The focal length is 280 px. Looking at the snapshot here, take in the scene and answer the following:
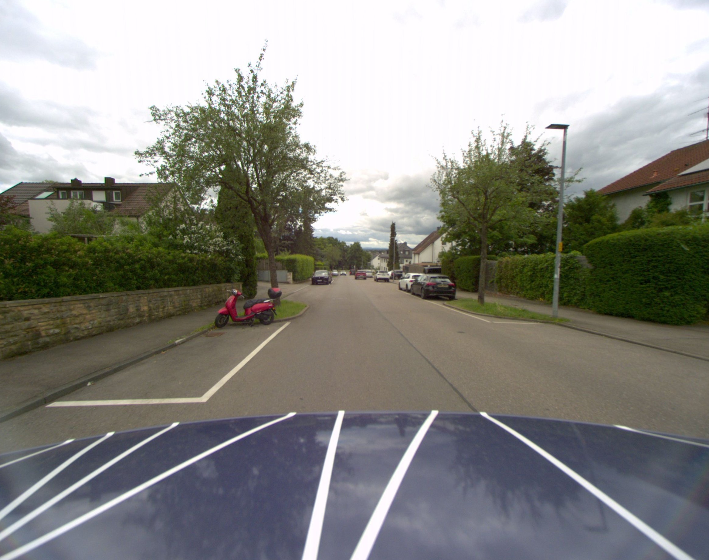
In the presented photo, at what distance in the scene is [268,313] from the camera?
26.9ft

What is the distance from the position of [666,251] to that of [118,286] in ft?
48.2

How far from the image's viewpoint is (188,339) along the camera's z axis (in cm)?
671

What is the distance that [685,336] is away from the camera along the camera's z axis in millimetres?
7374

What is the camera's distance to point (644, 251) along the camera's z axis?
8.26 m

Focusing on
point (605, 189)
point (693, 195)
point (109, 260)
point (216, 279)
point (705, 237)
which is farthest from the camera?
point (605, 189)

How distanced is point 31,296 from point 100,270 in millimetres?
1603

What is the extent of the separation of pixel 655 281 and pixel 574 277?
3.71m

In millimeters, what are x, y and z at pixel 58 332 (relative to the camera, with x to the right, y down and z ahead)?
(-5819, 1028, 5175)

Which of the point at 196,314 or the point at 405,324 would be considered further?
the point at 196,314

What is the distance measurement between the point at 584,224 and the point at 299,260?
24.2 m

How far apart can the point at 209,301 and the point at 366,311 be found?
263 inches

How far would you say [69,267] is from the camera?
5484 mm

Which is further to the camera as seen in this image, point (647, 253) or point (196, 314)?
point (196, 314)

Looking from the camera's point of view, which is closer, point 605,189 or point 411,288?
point 411,288

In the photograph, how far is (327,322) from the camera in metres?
9.39

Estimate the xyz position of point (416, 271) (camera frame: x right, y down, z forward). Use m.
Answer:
(7.99, -1.14, 36.69)

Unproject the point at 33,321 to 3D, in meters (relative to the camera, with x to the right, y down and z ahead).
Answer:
(-5.84, 0.75, 4.76)

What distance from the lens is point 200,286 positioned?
11.0 metres

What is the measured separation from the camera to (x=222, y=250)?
14.6 m

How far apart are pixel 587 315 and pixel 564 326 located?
2954 millimetres

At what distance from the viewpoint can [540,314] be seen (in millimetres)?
11397

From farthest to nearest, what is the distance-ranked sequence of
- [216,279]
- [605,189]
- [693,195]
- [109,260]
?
[605,189]
[693,195]
[216,279]
[109,260]
